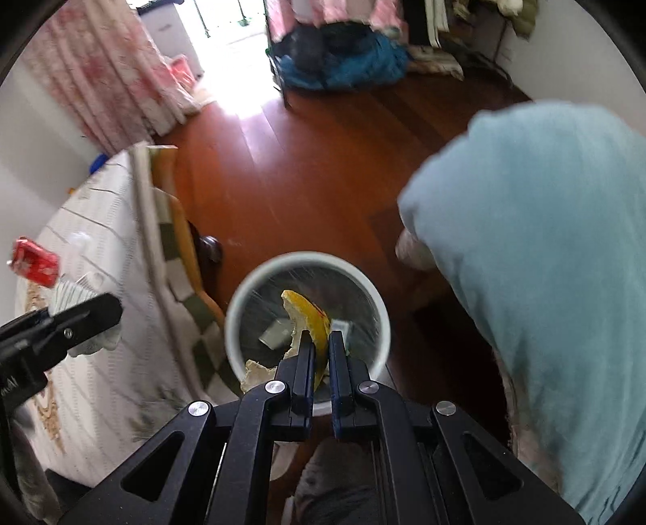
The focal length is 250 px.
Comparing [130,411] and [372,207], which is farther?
[372,207]

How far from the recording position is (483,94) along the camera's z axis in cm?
86.4

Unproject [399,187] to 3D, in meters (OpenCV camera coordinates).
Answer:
(0.239, -0.261, 0.708)

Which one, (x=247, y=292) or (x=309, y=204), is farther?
(x=309, y=204)

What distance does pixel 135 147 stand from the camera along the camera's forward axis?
32.3cm

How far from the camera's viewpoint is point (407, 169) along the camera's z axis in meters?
0.73

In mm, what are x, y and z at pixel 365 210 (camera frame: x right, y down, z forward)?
(127, -181, 695)

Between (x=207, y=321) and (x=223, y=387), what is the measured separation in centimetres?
13.0

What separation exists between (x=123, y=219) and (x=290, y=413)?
364 mm

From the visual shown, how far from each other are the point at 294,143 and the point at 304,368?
34.81 inches

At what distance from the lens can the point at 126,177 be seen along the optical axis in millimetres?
296

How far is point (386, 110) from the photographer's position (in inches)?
32.87

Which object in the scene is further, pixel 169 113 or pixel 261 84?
pixel 261 84

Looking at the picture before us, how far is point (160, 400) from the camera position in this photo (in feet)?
0.72

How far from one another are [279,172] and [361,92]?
1.905ft

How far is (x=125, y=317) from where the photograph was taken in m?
0.22

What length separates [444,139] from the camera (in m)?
0.76
